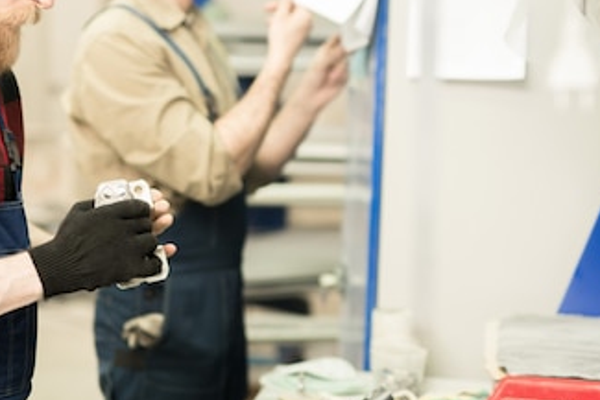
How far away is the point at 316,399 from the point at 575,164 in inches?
28.9

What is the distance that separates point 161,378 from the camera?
10.2 ft

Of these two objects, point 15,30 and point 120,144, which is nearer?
point 15,30

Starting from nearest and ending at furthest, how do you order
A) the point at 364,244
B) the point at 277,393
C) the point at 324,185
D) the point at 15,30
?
the point at 15,30 < the point at 277,393 < the point at 364,244 < the point at 324,185

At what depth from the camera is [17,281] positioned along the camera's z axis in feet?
6.20

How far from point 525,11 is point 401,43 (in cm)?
26

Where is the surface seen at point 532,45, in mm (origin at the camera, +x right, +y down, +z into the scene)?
(480, -320, 2742)

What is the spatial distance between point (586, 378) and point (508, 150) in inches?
27.8

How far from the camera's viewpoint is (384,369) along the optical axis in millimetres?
2684

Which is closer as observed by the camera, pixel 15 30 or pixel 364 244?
pixel 15 30

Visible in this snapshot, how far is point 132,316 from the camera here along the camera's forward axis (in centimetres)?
310

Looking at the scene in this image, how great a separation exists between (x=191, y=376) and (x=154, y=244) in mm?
1119

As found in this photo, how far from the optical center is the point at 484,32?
276 cm

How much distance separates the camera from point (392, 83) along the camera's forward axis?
280 centimetres

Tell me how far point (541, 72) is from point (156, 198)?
0.98 meters

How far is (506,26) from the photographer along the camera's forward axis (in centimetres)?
275

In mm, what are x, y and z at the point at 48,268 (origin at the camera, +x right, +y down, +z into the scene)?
(-371, 101, 1919)

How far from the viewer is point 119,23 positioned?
3148mm

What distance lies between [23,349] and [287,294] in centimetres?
307

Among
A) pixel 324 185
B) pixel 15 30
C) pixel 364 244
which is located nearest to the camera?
pixel 15 30

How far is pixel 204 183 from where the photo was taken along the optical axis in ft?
9.95

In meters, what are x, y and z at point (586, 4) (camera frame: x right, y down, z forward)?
(0.50, -0.34, 2.31)

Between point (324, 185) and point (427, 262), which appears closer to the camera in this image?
point (427, 262)
